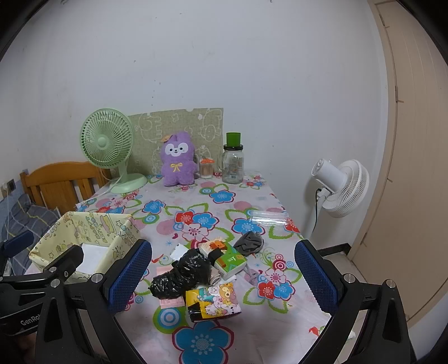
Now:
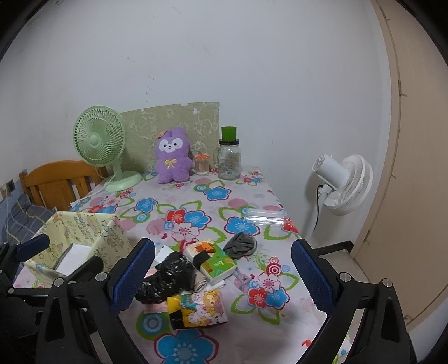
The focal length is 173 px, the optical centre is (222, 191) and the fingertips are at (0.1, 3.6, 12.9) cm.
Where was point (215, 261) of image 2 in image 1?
[228, 257]
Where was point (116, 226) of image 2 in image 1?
[132, 226]
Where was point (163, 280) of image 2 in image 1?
[181, 275]
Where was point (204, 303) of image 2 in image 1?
[220, 294]
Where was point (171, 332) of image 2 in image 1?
[188, 325]
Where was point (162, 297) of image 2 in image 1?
[179, 291]
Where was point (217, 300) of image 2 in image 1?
[232, 292]
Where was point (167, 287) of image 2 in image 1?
[185, 281]
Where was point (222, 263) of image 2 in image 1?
[234, 258]
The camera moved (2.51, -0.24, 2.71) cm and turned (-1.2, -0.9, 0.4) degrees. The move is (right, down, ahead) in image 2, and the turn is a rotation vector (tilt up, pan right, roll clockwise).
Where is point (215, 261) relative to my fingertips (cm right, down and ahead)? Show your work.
Same point in image 1: (228, 257)
Lens distortion: too large to triangulate
Estimated depth ≈ 24.5 cm
Right of the camera ≈ -1.1 cm
Down from the camera ≈ 10.5 cm
From the fingertips = (right, down, depth) − fingertips = (-1.1, 10.5, 24.5) − (0.1, 3.6, 12.9) = (-1.2, 6.9, 11.6) cm
Would closing now pinch that exact spot? no
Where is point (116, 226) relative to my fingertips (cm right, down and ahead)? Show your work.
Same point in image 1: (132, 226)
Lens distortion: too large to triangulate
Estimated depth ≈ 25.0 cm
Right of the camera ≈ -18.1 cm
Down from the camera ≈ 6.0 cm
From the fingertips = (right, down, depth) − fingertips = (-18.1, 6.0, 25.0) − (0.1, 3.6, 12.9) = (-18.2, 2.4, 12.1) cm
Would closing now pinch that exact spot? no
